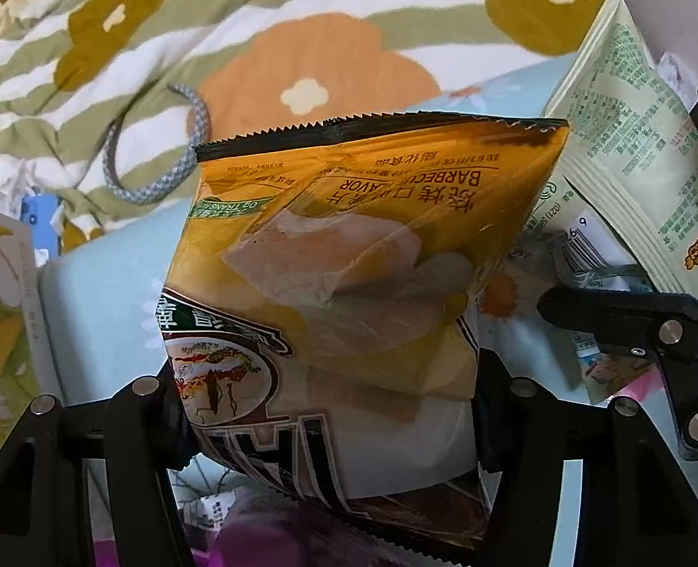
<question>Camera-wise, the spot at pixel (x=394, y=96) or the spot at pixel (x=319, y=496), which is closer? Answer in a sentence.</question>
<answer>The spot at pixel (x=319, y=496) is in front.</answer>
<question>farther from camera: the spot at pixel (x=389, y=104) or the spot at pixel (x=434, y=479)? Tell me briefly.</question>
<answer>Looks like the spot at pixel (x=389, y=104).</answer>
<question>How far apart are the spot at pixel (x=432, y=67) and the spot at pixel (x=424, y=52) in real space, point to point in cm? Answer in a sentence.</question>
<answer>My estimate is 2.2 cm.</answer>
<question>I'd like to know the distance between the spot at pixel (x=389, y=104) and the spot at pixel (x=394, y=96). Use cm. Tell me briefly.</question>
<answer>1.1 cm</answer>
